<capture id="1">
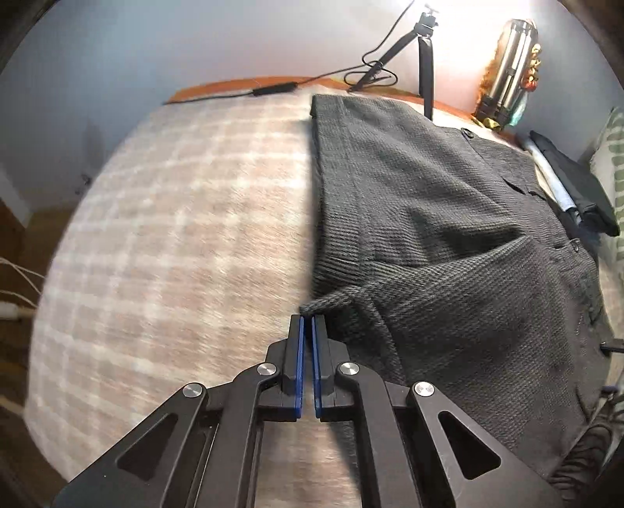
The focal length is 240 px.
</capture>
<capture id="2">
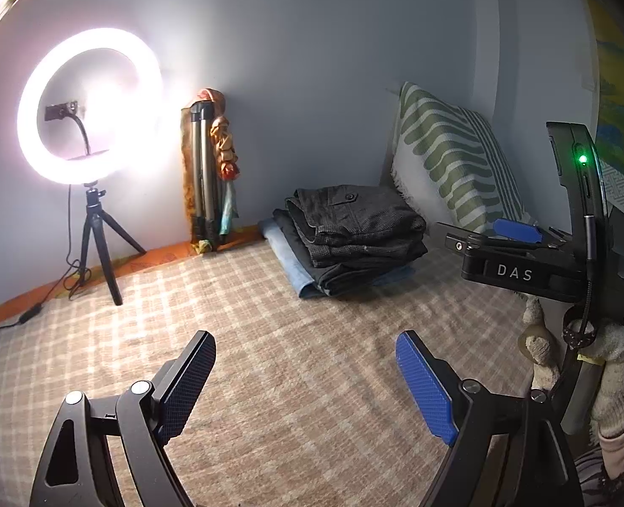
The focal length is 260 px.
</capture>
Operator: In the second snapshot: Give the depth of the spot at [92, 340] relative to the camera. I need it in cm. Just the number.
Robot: 27.2
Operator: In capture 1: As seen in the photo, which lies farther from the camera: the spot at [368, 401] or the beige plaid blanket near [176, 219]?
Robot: beige plaid blanket near [176, 219]
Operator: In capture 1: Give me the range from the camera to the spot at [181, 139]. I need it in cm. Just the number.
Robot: 22.7
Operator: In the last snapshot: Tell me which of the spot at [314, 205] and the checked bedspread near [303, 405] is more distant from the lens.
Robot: spot at [314, 205]
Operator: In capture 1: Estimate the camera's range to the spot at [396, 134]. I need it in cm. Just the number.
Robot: 20.5
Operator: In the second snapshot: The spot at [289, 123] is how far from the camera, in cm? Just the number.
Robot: 53.6
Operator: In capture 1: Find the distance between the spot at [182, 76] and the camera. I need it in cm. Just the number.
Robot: 33.1
